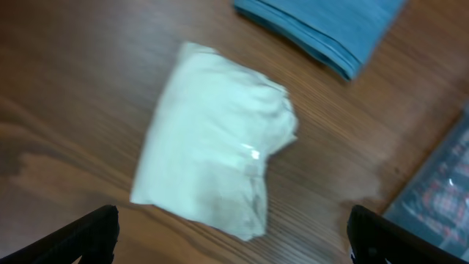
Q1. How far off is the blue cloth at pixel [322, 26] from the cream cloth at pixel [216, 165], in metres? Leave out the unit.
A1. 0.19

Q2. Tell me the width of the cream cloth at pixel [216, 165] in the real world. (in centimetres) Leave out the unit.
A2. 14

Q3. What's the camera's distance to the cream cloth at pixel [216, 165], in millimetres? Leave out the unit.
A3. 258

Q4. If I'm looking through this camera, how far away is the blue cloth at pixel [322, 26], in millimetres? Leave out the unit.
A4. 261

